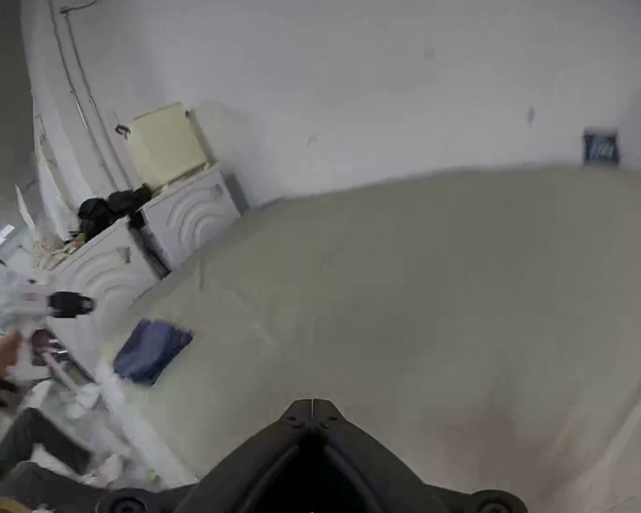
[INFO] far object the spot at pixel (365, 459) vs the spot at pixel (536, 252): the spot at pixel (536, 252)
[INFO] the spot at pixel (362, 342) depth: 0.37 m
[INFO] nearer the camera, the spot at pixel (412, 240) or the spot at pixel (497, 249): the spot at pixel (497, 249)
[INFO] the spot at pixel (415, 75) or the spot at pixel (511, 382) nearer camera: the spot at pixel (511, 382)
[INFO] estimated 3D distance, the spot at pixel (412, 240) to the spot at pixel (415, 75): 0.76 m
